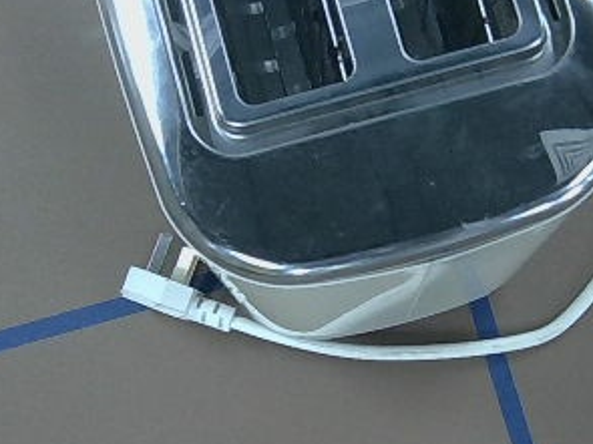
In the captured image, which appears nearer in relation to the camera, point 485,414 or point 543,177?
point 543,177

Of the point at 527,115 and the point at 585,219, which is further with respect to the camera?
the point at 585,219

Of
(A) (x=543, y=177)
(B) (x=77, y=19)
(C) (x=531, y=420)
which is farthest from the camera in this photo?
(B) (x=77, y=19)

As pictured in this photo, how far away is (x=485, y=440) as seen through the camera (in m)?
0.436

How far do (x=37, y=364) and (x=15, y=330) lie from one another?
0.068ft

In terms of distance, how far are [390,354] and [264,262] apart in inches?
6.93

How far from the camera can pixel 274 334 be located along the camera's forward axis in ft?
1.438

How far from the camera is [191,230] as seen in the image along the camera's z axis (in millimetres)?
283

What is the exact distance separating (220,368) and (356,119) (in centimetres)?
20.5

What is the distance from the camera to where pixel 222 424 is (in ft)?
1.464

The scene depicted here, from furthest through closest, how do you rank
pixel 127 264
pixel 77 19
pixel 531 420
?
pixel 77 19 → pixel 127 264 → pixel 531 420

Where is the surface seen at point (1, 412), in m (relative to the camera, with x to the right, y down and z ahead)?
(-0.144, 0.093, 0.455)

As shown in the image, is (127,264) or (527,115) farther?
(127,264)

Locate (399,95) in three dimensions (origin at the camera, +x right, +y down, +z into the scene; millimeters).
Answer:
(31, -38, 285)

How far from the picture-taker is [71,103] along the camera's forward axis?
1.605ft

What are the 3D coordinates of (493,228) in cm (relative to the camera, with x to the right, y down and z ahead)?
(5.9, 0.2, 27.8)

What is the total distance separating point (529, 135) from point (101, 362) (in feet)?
0.855

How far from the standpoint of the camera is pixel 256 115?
286 mm

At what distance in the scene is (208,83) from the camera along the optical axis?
0.955 feet

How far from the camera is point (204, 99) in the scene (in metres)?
0.290

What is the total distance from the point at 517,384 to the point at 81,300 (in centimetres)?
21.8

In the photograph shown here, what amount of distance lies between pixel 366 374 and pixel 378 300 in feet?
0.334

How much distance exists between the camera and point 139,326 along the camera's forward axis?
0.460 m
